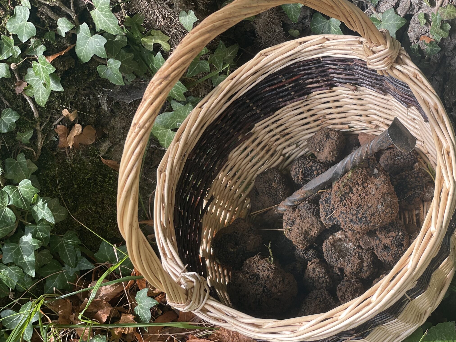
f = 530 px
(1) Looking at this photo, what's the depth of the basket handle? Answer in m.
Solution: 0.382 metres
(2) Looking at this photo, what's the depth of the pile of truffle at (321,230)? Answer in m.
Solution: 0.528 metres
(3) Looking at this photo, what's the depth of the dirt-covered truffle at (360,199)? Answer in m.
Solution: 0.481 metres
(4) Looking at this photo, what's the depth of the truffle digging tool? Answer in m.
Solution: 0.485 metres
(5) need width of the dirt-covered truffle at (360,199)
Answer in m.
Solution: 0.072 metres
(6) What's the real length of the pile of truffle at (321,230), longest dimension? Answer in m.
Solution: 0.229 metres
